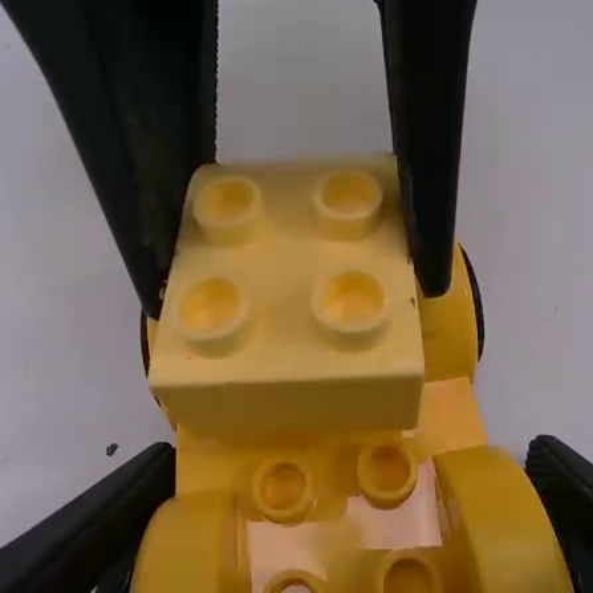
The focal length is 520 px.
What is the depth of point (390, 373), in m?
0.060
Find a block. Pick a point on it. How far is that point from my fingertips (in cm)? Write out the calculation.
Where the fingertips would meet: pixel (353, 467), depth ≈ 9.5 cm
Block: pixel (291, 334), depth ≈ 6.2 cm
Forward = object depth − fingertip depth = 6.2 − 9.5 = -3.3 cm
Right of the fingertips ≈ -0.8 cm
Down from the fingertips ≈ -2.8 cm
Distance = √(forward² + right² + down²) = √((-3.3)² + (-0.8)² + (-2.8)²) = 4.4 cm
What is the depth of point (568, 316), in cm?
12.1
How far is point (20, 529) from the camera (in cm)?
9.7
